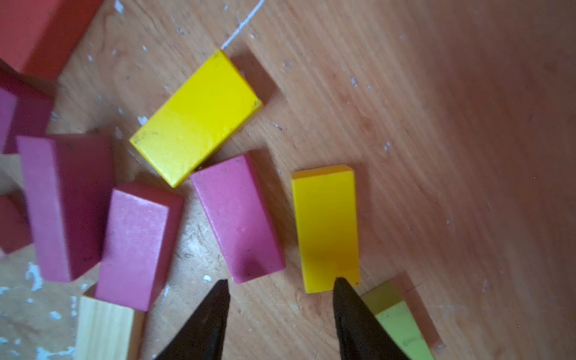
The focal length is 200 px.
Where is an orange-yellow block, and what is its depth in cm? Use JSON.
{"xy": [326, 227], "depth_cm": 10.5}
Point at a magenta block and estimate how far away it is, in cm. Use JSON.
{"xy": [237, 215], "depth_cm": 10.1}
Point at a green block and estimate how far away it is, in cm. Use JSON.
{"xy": [402, 324], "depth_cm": 11.6}
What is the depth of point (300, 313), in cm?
13.0
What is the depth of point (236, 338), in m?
0.13
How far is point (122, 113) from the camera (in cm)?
10.5
